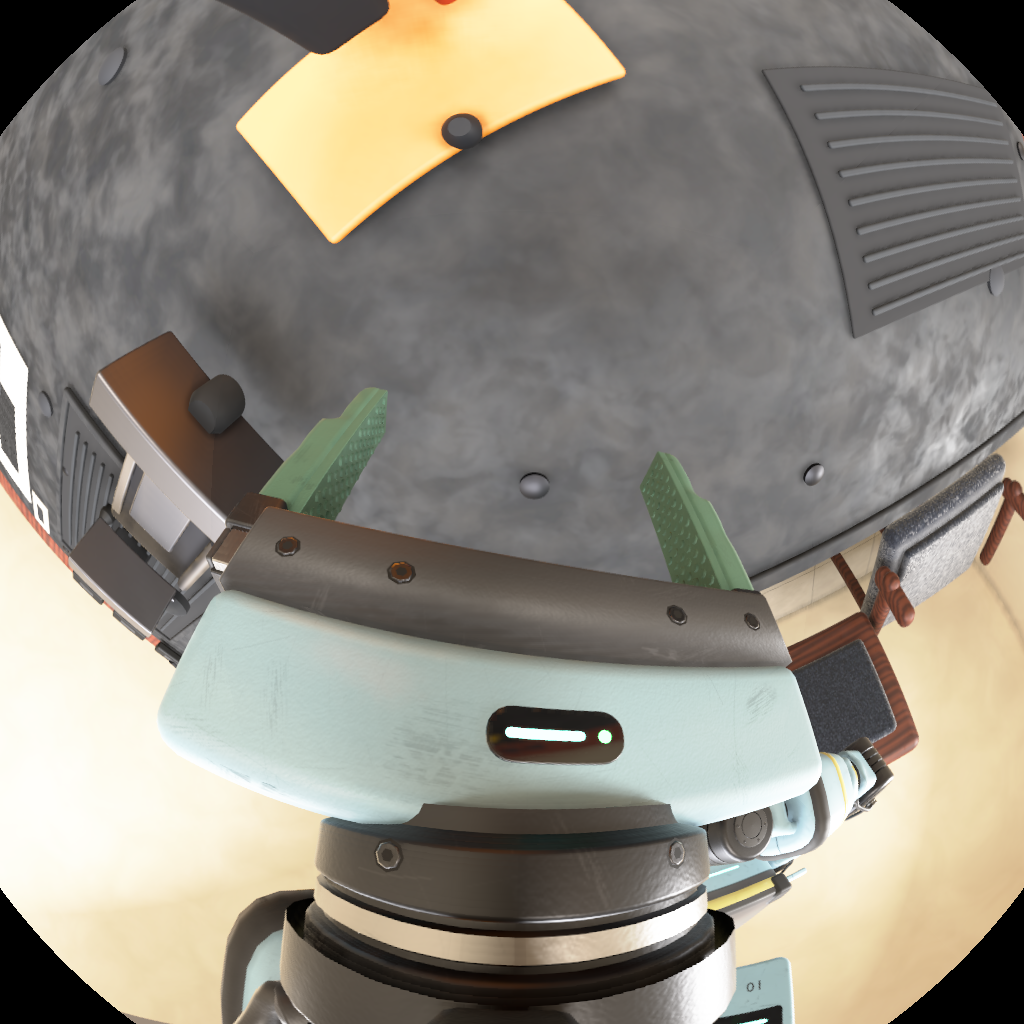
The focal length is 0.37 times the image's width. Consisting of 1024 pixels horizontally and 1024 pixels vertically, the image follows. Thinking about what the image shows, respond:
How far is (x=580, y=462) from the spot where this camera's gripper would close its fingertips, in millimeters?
102

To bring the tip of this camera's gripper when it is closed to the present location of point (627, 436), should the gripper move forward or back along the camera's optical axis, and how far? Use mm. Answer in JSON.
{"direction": "forward", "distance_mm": 79}

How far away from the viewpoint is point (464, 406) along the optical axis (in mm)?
220

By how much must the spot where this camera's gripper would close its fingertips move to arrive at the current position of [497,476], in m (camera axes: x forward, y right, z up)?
(0.103, -0.014, -0.006)

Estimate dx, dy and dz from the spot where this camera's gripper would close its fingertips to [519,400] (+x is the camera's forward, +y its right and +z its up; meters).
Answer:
(0.067, 0.000, 0.036)

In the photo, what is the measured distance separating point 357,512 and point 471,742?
0.263 meters

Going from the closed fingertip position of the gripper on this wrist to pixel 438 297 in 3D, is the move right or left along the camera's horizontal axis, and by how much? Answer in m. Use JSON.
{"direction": "left", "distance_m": 0.043}

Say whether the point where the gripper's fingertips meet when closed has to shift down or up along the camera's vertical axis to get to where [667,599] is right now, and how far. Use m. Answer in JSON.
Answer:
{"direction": "down", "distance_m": 0.046}

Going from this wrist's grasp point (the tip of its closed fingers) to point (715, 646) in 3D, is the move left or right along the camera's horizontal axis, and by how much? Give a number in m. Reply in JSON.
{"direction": "right", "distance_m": 0.034}

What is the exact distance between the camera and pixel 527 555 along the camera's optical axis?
0.986 feet

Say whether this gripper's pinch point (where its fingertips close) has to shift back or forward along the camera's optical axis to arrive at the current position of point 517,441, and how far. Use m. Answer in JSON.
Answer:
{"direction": "forward", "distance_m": 0.085}

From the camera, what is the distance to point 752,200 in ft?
0.416

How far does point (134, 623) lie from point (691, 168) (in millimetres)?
555

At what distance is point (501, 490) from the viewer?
260 mm

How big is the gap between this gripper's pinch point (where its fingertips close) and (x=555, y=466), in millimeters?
99

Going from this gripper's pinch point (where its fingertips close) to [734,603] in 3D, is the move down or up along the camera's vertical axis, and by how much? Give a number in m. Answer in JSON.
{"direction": "down", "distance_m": 0.049}

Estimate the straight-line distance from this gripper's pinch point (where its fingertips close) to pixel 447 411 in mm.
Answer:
90

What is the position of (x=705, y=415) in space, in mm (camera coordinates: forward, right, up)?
(216, 122, 61)

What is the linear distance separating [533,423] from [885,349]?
0.271 metres

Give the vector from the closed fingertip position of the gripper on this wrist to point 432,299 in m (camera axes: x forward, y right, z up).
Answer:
(0.029, -0.046, 0.084)
